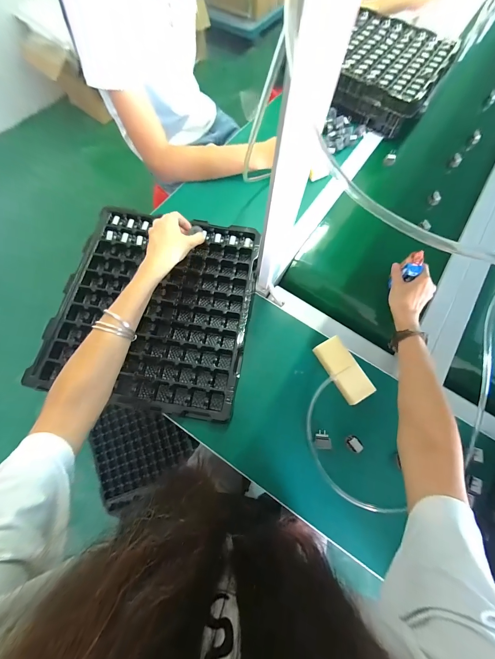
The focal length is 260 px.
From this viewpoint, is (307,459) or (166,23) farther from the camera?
(166,23)

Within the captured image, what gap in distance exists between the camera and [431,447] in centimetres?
31.3

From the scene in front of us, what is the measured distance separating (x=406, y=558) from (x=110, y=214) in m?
0.733

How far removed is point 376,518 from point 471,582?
193 mm

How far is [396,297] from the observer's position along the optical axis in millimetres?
490

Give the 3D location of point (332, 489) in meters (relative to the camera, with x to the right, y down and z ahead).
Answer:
(0.138, 0.262, 0.418)

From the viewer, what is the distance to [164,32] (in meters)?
0.585

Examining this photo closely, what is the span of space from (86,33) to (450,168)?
933 millimetres

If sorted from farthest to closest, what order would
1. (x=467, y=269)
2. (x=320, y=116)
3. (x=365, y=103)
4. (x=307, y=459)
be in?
1. (x=365, y=103)
2. (x=467, y=269)
3. (x=307, y=459)
4. (x=320, y=116)

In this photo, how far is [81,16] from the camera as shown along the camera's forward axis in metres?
0.487

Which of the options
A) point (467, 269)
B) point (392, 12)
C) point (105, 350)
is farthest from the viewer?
point (392, 12)

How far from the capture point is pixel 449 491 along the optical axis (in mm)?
276

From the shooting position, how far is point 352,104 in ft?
2.322

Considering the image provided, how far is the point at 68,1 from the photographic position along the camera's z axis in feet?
1.559

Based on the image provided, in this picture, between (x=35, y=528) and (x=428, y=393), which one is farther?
(x=428, y=393)

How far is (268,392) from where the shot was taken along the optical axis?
18.88 inches

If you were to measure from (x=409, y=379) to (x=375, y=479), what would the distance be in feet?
0.621

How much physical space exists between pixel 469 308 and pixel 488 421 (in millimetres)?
234

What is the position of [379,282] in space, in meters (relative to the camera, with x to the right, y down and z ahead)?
(0.298, -0.107, 0.579)

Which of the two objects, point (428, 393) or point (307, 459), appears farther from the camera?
point (307, 459)

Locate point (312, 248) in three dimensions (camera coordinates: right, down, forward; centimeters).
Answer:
(15.0, -18.7, 59.5)

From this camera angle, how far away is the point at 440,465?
0.295 meters

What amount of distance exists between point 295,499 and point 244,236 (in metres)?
0.508
